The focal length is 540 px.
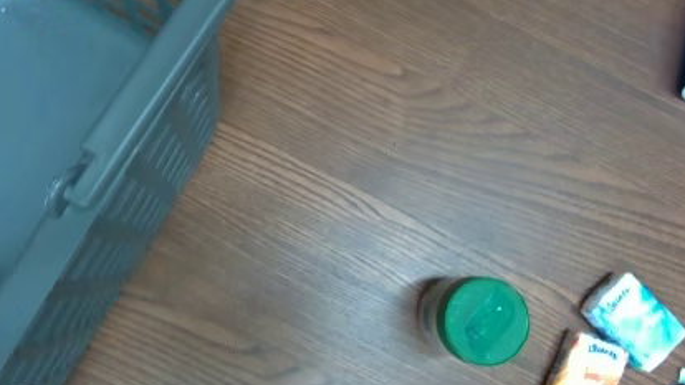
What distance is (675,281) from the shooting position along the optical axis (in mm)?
500

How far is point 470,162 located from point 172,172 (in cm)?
26.6

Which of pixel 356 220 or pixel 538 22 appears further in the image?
pixel 538 22

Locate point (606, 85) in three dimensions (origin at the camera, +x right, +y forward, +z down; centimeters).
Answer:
(25.4, 52.8, -10.3)

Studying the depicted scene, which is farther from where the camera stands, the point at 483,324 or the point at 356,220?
the point at 356,220

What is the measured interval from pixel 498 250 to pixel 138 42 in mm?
375

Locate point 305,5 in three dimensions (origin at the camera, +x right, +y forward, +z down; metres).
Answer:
(-0.035, 0.511, -0.173)

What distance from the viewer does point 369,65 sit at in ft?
1.664

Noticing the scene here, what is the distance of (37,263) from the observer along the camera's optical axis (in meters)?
0.213

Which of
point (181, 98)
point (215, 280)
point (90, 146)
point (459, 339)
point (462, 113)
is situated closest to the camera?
point (90, 146)

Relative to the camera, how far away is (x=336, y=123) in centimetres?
49.4

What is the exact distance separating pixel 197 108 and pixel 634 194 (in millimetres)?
406

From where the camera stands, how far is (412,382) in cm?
46.1

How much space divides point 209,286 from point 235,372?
0.077 m

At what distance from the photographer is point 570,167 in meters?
0.509

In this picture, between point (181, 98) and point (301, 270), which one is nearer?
point (181, 98)

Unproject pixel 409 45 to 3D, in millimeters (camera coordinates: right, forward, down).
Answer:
(62, 515, -137)

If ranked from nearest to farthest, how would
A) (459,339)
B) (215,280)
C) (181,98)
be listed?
(181,98)
(459,339)
(215,280)

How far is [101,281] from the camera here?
363mm

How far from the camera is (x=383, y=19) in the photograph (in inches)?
20.34

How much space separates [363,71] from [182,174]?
0.632 feet

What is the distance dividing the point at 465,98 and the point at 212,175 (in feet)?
0.799

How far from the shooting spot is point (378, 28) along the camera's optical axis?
514mm
